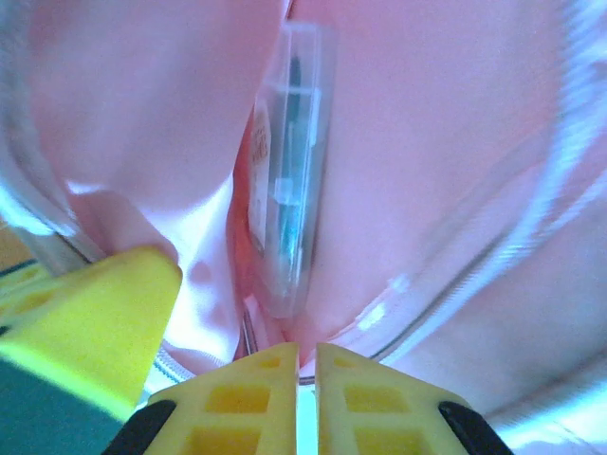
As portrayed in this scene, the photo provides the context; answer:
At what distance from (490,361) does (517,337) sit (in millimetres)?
10

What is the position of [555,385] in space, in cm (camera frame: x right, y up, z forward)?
(5.3, -3.3, 7.8)

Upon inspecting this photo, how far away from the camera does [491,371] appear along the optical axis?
90 mm

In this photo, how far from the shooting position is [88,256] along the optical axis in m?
0.102

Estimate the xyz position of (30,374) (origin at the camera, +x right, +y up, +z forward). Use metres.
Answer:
(-0.058, -0.031, 0.079)

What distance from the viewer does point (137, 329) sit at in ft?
0.316

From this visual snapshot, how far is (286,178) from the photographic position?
0.510 ft

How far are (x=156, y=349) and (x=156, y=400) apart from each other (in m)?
0.036

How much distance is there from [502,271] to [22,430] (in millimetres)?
110

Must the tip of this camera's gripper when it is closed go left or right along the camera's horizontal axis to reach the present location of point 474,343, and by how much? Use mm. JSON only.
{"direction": "right", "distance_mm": 42}

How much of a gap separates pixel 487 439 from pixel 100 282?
88mm

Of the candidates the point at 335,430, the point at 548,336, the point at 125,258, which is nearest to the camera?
the point at 335,430

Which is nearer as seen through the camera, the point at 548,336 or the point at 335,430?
the point at 335,430

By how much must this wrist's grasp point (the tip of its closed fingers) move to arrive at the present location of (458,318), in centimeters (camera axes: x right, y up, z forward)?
(3.9, 1.0, 0.0)

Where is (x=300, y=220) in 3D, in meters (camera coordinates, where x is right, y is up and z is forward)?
(-0.001, 0.003, 0.160)

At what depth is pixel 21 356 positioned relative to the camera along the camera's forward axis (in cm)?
7.7

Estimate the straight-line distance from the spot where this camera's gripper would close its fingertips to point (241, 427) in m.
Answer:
0.036

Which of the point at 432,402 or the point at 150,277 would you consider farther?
the point at 150,277

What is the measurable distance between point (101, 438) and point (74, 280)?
3.9 cm

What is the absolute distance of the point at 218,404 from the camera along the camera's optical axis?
71 mm

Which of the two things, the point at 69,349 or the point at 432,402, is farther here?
the point at 69,349

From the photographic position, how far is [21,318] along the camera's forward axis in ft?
0.271

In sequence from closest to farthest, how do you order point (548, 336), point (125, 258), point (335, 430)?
1. point (335, 430)
2. point (548, 336)
3. point (125, 258)

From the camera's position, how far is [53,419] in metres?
0.082

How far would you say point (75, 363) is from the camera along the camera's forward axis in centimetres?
8.4
